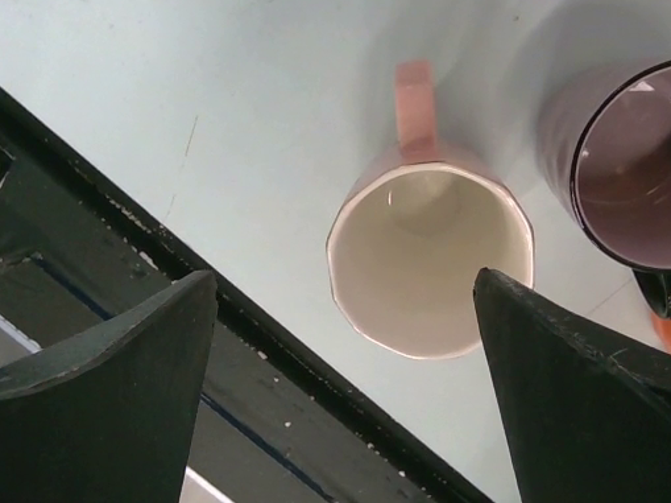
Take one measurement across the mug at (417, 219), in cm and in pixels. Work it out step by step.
True size: about 7.4 cm
Opposite edges: (330, 276), (489, 173)
Apparent size = sqrt((489 - 330)^2 + (276 - 173)^2) = 189 px
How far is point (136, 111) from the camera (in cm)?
31.7
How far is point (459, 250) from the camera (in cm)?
28.3
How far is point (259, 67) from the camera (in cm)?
29.9
